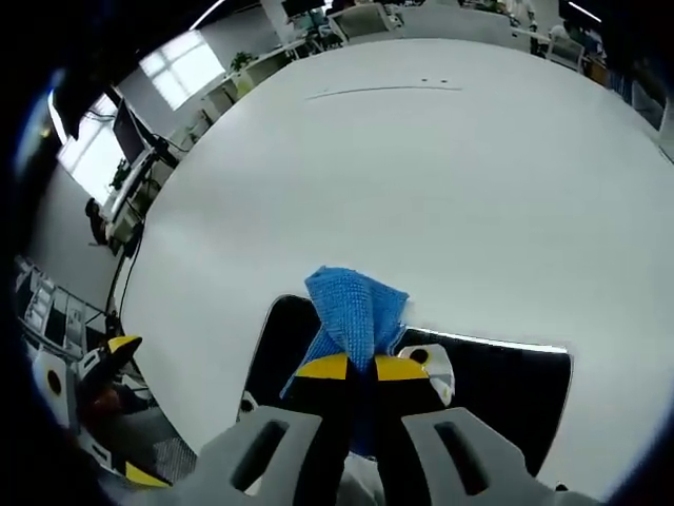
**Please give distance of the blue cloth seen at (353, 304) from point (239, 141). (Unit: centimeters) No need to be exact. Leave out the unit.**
43

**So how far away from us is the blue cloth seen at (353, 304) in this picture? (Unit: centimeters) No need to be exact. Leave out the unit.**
11

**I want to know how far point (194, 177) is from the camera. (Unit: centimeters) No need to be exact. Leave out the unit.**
37

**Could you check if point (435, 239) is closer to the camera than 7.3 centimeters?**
no

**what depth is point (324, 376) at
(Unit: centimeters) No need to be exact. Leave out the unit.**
8

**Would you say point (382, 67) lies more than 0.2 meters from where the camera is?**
yes

